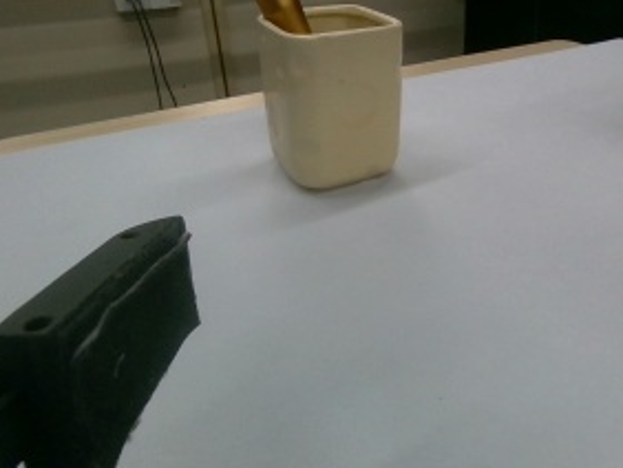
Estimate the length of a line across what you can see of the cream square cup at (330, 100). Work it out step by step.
Physical size: about 13.4 cm
Edges: (330, 7), (330, 186)
Size in pixels = 186 - 7 = 179 px
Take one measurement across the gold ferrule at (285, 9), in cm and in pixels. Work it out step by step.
Physical size: about 2.3 cm
Edges: (267, 19), (299, 3)
Size in pixels = sqrt((299 - 267)^2 + (19 - 3)^2) = 36 px
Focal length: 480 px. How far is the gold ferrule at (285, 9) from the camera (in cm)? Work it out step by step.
Distance from the camera = focal length * physical size / size in pixels = 480 * 2.3 / 36 = 30.7 cm
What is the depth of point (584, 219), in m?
0.312
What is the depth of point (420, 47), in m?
1.896
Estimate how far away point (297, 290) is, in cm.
25.8
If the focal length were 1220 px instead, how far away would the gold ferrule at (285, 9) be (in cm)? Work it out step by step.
Distance from the camera = focal length * physical size / size in pixels = 1220 * 2.3 / 36 = 77.9 cm
